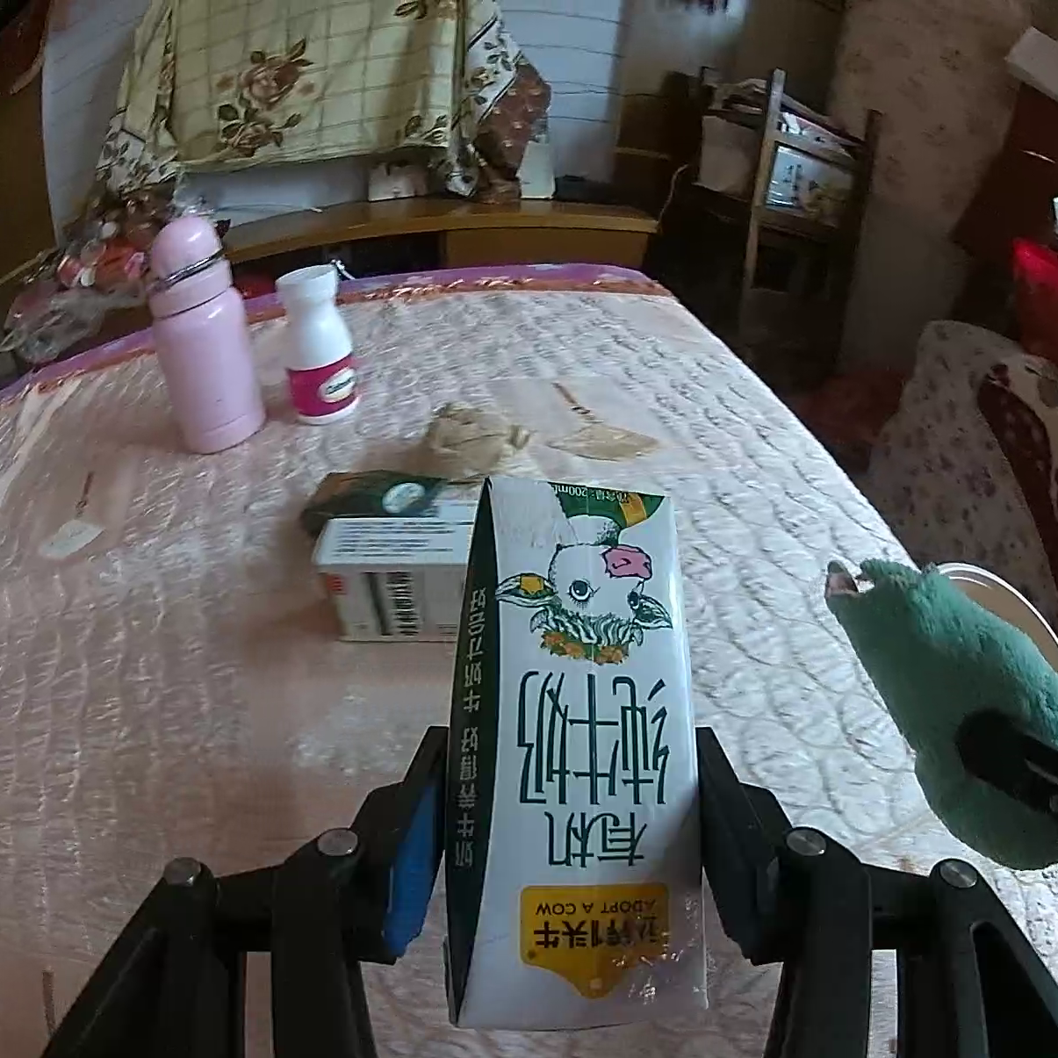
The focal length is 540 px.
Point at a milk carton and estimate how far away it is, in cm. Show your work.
Pixel: (579, 730)
Edge pixels: (448, 752), (695, 752)
Apparent size = 695 − 448 = 247 px
Real size ≈ 4.7 cm
Distance from the camera = focal length × real size ÷ apparent size = 540 × 4.7 ÷ 247 = 10.3 cm
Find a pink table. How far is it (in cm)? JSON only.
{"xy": [127, 702], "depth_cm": 19.5}
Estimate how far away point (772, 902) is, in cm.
6.6
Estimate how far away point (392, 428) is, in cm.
33.9
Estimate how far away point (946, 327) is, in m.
0.66
